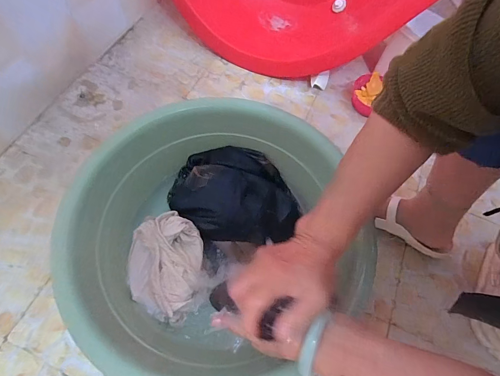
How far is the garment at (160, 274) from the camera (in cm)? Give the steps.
Edges: (170, 211), (163, 322)
Real size ≈ 19.0 cm
Size in pixels = sqrt((170 - 163)^2 + (322 - 211)^2) = 111 px
Focal length ≈ 300 px
Distance = focal length * real size / size in pixels = 300 * 19.0 / 111 = 51.4 cm
